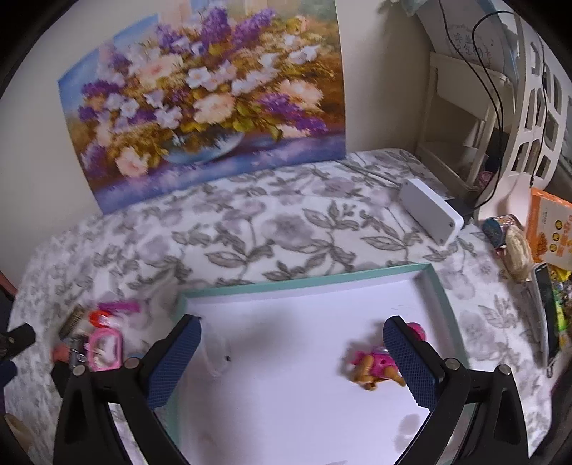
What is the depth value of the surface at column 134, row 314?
238 mm
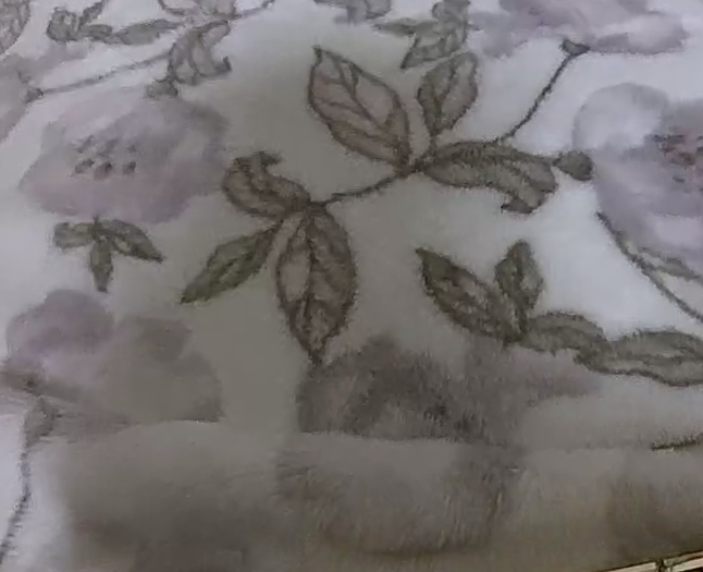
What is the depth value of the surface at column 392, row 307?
157 mm
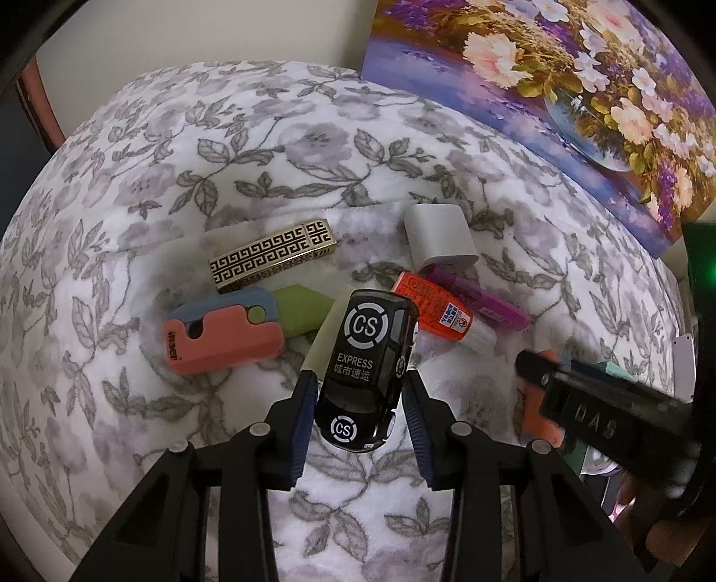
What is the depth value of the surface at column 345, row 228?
182 mm
